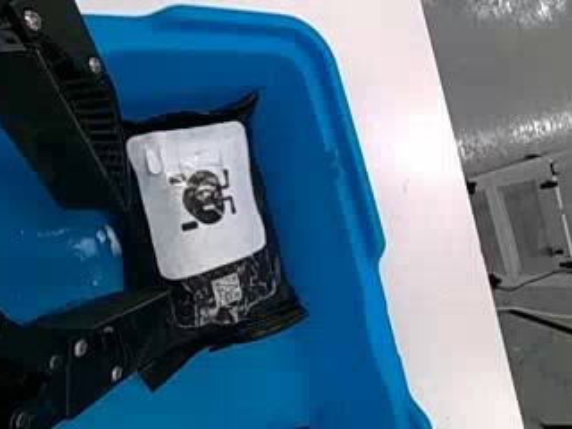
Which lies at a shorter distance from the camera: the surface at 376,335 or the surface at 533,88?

The surface at 376,335

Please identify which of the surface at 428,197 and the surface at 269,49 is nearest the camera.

The surface at 269,49

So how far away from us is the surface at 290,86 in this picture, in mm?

193 mm

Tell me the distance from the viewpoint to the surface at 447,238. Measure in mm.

326 mm

